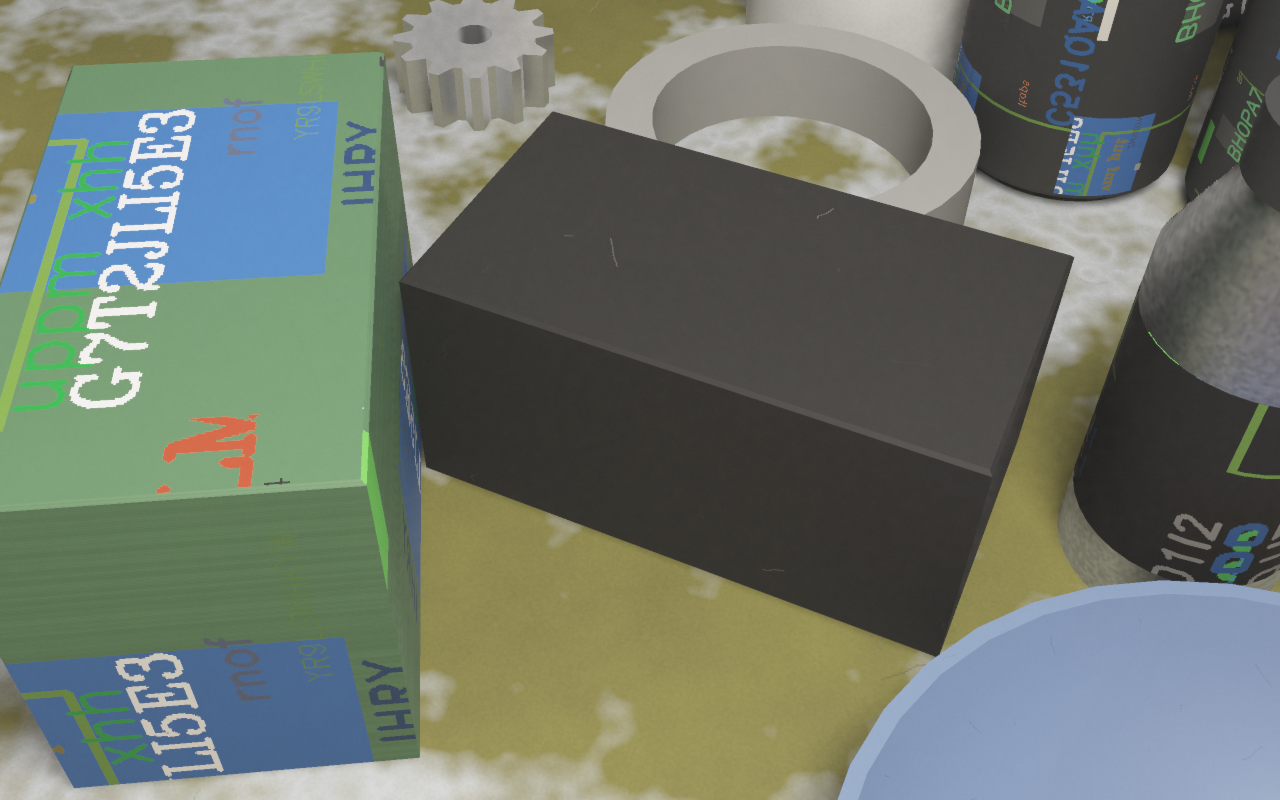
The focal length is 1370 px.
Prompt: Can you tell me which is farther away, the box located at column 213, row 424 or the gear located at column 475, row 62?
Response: The gear is more distant.

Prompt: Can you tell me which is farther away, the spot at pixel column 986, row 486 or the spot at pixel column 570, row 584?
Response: The spot at pixel column 570, row 584 is more distant.

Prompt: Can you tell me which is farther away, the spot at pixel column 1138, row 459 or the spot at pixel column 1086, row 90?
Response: The spot at pixel column 1086, row 90 is more distant.

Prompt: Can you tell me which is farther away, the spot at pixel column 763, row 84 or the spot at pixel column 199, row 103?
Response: The spot at pixel column 763, row 84 is more distant.

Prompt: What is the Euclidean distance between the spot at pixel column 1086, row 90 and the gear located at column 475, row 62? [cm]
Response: Around 17.1 cm.

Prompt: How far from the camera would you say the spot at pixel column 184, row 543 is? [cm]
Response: I'd estimate 21.0 cm.

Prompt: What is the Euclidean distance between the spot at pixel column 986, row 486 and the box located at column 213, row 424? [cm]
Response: The distance is about 13.1 cm.

